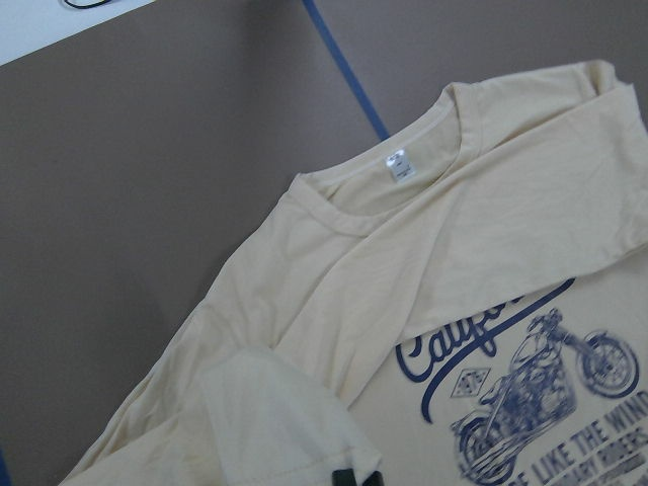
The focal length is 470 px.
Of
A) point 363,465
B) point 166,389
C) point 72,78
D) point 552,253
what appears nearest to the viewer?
point 363,465

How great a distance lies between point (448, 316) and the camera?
1.295 feet

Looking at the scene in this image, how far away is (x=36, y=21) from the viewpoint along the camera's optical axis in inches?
22.47

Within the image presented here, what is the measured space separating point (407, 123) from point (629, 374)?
286mm

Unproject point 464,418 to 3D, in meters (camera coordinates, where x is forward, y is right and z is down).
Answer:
(0.373, 0.111, 0.137)

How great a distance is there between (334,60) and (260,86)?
76 millimetres

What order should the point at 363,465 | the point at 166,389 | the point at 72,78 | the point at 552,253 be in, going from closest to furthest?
the point at 363,465 → the point at 166,389 → the point at 552,253 → the point at 72,78

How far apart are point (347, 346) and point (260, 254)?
0.352 feet

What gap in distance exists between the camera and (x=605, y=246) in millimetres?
409

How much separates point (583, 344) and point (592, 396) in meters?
0.04

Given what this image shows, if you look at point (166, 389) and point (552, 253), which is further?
point (552, 253)

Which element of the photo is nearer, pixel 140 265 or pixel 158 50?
pixel 140 265

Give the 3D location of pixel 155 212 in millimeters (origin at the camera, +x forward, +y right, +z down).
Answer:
(416, -149, -30)

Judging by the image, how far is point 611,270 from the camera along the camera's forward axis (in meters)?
0.40

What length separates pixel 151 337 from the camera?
39.0 cm

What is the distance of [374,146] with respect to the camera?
43.5 centimetres

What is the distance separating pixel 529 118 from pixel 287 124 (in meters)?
0.23

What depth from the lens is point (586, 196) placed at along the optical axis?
42.6 centimetres

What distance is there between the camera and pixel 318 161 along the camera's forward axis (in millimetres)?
431

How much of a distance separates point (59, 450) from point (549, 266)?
16.82 inches

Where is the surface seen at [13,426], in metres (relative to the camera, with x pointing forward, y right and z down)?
(0.373, -0.247, 0.144)

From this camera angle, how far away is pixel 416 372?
383 millimetres

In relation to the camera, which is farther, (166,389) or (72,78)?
(72,78)
